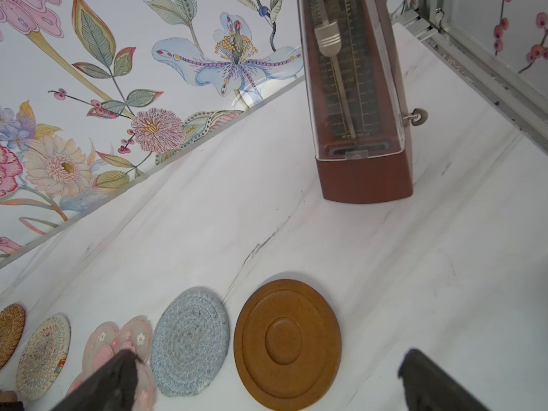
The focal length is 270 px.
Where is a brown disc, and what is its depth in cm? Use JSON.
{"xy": [287, 344], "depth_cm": 26.0}
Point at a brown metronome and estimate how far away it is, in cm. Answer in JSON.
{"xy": [357, 108], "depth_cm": 21.8}
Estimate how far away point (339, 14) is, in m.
0.169
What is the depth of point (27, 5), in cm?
32.0
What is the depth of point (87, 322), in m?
0.400
